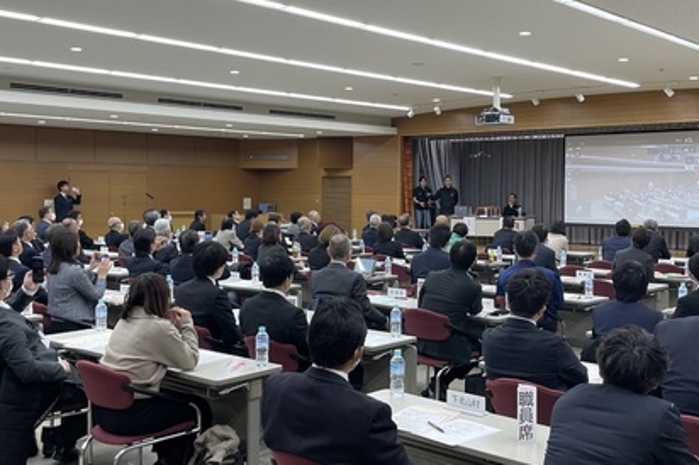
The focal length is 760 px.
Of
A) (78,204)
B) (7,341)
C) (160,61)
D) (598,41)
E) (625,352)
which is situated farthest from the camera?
(78,204)

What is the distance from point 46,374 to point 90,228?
16.9 metres

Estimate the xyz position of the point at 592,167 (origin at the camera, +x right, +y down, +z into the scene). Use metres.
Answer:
(5.46, -1.46, 16.78)

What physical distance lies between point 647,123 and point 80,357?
41.6 ft

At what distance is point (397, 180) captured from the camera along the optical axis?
19.6 metres

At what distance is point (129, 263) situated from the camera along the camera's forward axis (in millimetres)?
7748

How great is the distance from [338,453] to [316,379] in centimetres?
27

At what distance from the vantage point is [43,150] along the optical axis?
19594mm

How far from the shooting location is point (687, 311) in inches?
201

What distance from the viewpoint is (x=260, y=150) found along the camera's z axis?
23389mm

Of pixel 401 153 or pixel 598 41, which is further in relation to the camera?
pixel 401 153

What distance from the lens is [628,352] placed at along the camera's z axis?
230 centimetres

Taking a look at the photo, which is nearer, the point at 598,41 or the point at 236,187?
the point at 598,41

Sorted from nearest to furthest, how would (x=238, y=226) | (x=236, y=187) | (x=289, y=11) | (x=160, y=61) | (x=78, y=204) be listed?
(x=289, y=11) < (x=160, y=61) < (x=238, y=226) < (x=78, y=204) < (x=236, y=187)

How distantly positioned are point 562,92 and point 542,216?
18.9ft

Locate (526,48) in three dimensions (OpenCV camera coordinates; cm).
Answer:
(235, -244, 994)

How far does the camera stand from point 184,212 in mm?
21814

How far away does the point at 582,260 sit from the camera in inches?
500

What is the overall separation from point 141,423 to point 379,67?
27.8 ft

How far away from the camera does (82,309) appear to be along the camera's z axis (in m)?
6.02

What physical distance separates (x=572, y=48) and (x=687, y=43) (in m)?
1.43

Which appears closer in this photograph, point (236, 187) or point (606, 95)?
point (606, 95)

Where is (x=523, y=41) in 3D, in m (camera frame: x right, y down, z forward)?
(2.19, -2.40, 9.45)
